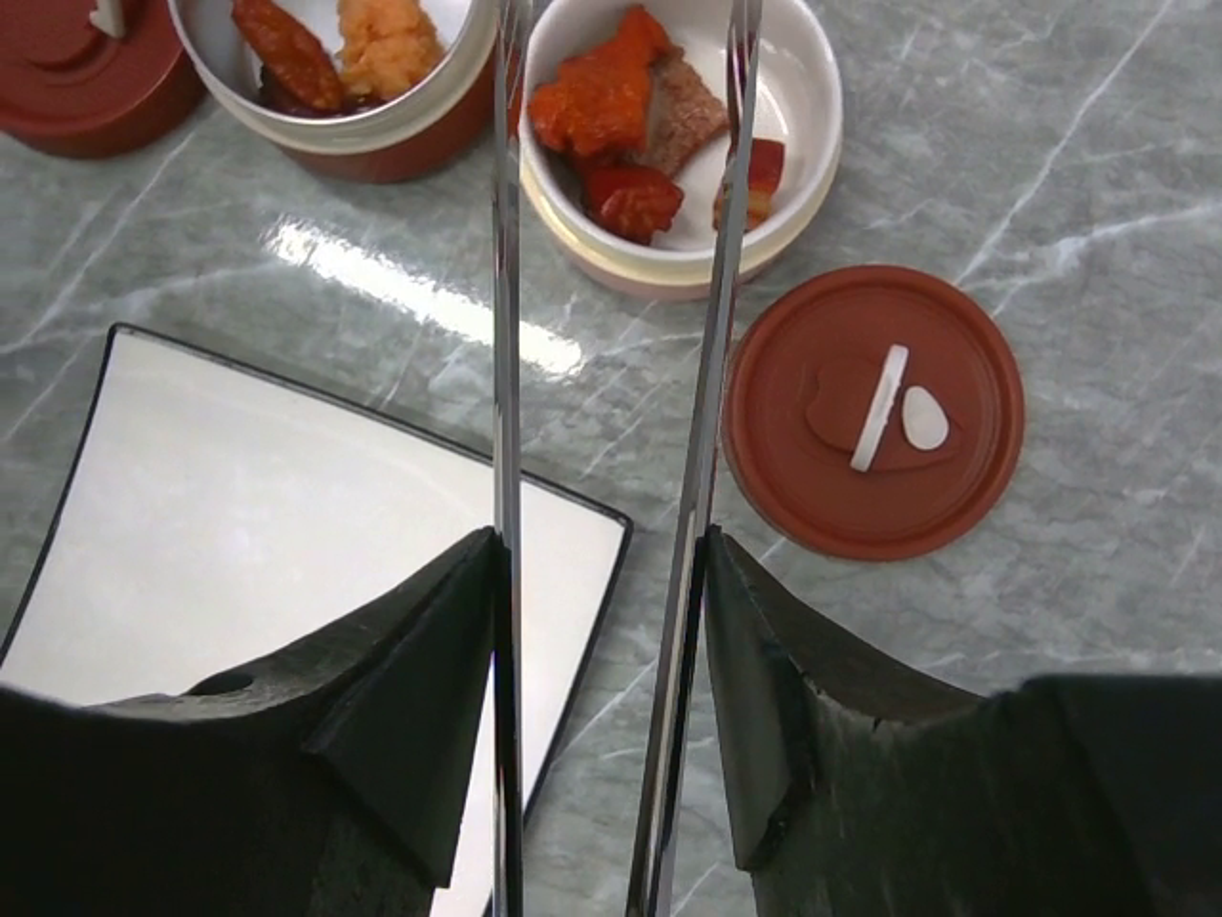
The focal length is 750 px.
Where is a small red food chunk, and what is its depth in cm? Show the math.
Location: (634, 201)
Edge pixels: (587, 205), (680, 205)
Apparent size = 680 - 587 = 93 px
Real size ≈ 3.3 cm
Depth = focal length × real size / apparent size = 750 × 3.3 / 93 = 26.6 cm
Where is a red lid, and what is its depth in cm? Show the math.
Location: (808, 362)
Edge pixels: (726, 412), (1024, 412)
Apparent size = 1024 - 726 = 298 px
Real size ≈ 11.3 cm
Depth = focal length × real size / apparent size = 750 × 11.3 / 298 = 28.4 cm
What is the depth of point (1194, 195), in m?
0.303
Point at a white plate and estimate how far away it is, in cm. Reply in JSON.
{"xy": [239, 507], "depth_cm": 29.6}
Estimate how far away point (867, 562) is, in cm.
28.7
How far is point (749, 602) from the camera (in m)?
0.103
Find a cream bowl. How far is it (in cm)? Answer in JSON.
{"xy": [799, 100], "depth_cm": 27.1}
